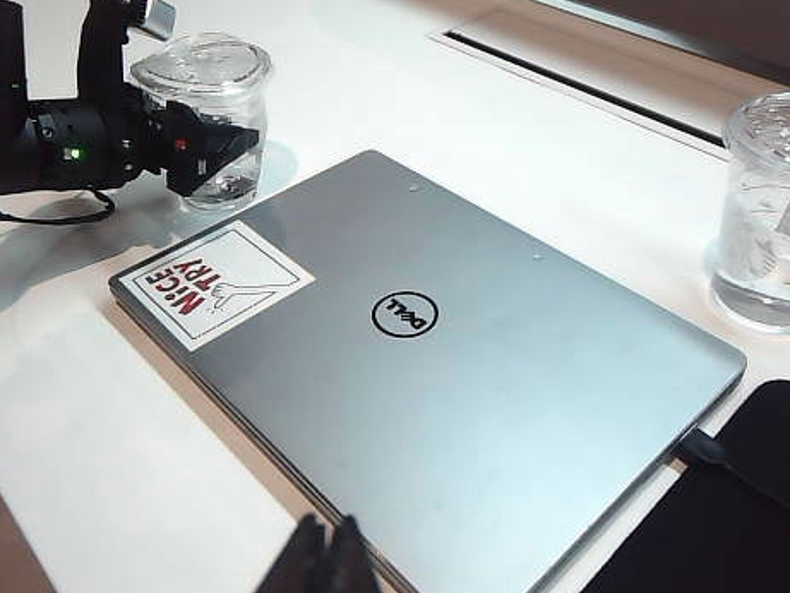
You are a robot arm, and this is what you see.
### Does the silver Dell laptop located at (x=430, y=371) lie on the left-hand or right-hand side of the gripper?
right

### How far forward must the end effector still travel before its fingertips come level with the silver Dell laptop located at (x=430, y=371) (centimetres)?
27.0

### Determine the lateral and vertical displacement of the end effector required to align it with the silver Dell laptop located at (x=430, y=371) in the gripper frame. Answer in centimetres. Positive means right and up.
1.7, -20.3

